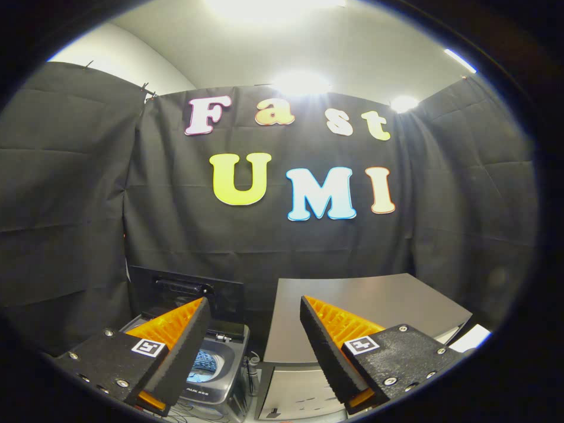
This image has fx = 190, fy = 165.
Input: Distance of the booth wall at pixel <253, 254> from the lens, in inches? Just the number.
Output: 37.5
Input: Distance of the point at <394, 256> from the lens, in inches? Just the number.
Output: 38.6
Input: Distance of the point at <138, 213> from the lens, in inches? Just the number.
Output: 31.0
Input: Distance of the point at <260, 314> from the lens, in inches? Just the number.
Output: 36.3
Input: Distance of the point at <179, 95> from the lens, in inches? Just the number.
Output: 37.2
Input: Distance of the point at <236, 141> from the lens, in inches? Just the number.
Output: 39.5
